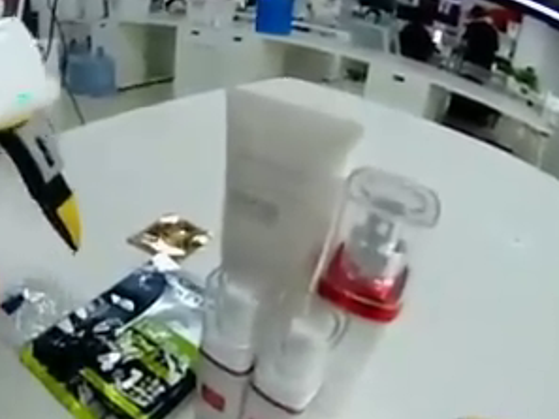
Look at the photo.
distance between the spot at pixel (x=79, y=382) and the spot at pixel (x=198, y=31) (inches) = 117
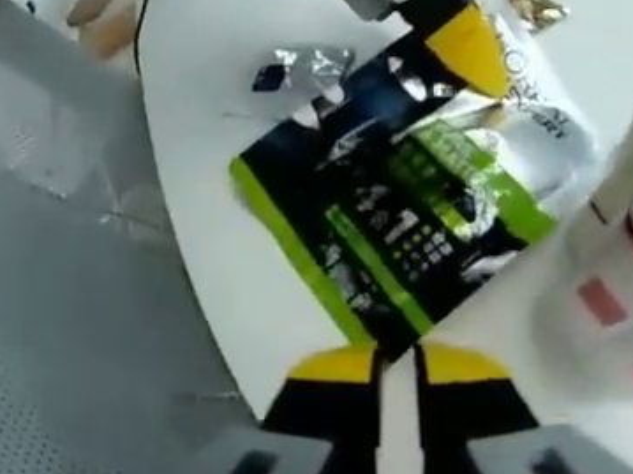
distance between the spot at pixel (x=519, y=319) and the spot at pixel (x=350, y=244) (inches) = 3
